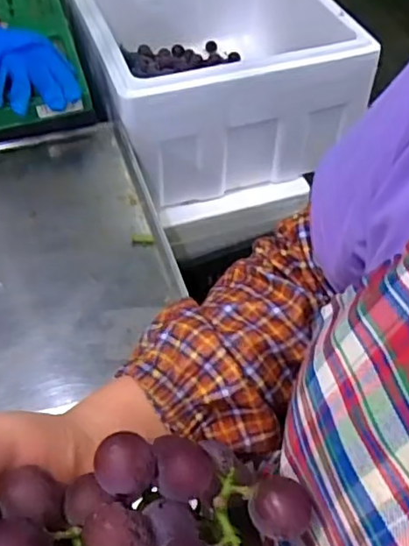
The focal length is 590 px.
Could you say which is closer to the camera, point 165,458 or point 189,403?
point 165,458

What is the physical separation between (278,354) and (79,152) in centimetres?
53.2

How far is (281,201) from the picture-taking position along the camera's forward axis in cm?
92.8

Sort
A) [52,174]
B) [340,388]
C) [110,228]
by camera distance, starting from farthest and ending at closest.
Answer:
[52,174]
[110,228]
[340,388]

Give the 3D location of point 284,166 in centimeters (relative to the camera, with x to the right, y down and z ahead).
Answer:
(12.3, -16.3, 92.6)

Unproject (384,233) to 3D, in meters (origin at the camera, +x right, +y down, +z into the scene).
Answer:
(0.070, -0.015, 0.232)

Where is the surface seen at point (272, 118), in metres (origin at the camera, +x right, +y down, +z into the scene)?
(0.095, -0.215, 0.840)

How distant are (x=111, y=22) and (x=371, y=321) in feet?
3.275

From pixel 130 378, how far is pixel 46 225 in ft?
1.309

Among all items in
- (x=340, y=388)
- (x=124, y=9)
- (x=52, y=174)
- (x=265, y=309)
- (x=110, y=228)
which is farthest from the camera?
(x=124, y=9)

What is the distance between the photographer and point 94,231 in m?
0.661

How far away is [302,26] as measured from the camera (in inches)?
44.83

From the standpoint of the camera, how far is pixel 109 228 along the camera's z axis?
66.1 cm

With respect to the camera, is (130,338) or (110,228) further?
(110,228)

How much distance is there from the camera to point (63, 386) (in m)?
0.535

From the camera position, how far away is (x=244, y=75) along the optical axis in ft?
2.532

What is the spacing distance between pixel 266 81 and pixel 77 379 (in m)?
0.464

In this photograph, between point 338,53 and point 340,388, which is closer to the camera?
point 340,388

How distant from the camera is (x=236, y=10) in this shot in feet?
3.586

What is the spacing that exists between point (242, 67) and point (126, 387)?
577 mm

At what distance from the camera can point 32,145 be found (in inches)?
30.09

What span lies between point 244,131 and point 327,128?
0.430ft

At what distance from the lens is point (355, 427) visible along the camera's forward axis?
201mm
